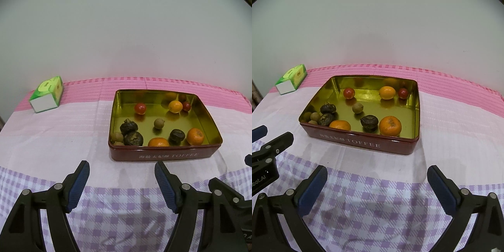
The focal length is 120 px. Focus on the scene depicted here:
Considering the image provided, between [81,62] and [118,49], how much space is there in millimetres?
150

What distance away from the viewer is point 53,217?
0.134 ft

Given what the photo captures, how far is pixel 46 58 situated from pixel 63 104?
0.25 meters

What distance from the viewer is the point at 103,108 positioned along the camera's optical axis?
12.88 inches

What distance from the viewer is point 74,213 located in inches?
5.87

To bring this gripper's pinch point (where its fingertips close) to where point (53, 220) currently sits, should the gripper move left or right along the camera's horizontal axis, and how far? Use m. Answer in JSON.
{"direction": "left", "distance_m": 0.033}

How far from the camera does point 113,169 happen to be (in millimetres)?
210

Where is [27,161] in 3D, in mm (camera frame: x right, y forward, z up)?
(-240, 209, -85)

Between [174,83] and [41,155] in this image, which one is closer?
[41,155]

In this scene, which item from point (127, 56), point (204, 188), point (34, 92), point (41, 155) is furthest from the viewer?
point (127, 56)

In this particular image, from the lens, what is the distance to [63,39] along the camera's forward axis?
1.060 feet

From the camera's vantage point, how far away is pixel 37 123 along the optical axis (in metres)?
0.30

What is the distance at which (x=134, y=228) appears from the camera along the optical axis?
0.14 metres

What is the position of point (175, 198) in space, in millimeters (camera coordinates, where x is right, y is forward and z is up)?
(32, 60, -45)

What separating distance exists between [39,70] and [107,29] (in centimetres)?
35.1

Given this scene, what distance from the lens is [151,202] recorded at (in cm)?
16.7

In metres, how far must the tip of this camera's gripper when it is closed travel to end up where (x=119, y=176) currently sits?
0.09

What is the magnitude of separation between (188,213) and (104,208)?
162 mm

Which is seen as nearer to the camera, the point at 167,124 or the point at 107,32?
the point at 167,124

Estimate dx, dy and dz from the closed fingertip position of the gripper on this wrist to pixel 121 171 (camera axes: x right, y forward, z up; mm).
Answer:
(-4, 79, -43)

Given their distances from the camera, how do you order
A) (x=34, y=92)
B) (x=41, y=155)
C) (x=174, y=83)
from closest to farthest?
(x=41, y=155)
(x=34, y=92)
(x=174, y=83)

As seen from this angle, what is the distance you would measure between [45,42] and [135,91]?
43.8 cm

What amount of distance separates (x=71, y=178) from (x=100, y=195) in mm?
125

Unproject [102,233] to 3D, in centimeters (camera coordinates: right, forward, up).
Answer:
(-3.6, 13.0, -17.0)

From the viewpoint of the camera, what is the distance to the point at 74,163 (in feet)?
0.71

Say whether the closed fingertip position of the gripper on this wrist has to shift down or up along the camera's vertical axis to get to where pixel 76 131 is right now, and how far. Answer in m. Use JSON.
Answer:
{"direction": "up", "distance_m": 0.029}
